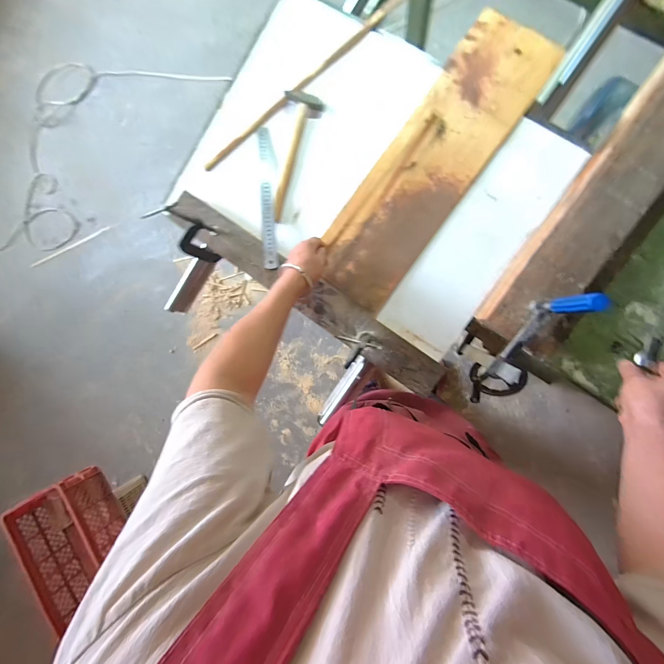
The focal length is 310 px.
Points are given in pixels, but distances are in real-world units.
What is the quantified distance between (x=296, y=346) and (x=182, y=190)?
0.887m

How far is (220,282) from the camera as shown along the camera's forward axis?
1519mm

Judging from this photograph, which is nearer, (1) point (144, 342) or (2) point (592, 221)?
(2) point (592, 221)

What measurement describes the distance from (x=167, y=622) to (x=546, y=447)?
1.614 metres

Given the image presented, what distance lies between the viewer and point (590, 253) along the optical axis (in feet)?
1.852

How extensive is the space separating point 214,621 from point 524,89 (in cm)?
87.9

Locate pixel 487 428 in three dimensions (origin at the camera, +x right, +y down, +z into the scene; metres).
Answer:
(0.697, 0.434, 1.369)

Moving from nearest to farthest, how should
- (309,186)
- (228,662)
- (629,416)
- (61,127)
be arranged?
(228,662)
(629,416)
(309,186)
(61,127)

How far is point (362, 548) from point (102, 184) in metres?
1.985

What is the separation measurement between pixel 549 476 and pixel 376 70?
1638mm

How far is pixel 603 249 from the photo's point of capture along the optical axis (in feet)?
1.846

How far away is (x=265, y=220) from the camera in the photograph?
0.673 meters

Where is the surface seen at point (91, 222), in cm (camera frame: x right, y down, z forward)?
(-127.5, -58.0, 162.1)

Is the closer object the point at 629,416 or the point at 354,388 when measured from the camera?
the point at 629,416

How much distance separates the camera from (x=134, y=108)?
1.564 m

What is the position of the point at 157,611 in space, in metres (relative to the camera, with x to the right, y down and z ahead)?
(-0.090, 0.143, 0.157)

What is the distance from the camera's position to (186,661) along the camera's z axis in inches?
5.52

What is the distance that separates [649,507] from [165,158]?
2034mm

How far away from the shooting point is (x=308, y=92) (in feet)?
2.181

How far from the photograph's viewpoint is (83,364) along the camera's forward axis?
1.712 meters

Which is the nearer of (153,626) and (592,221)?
(153,626)

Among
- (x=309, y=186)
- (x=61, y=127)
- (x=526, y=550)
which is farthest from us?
(x=61, y=127)

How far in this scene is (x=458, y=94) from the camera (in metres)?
0.627
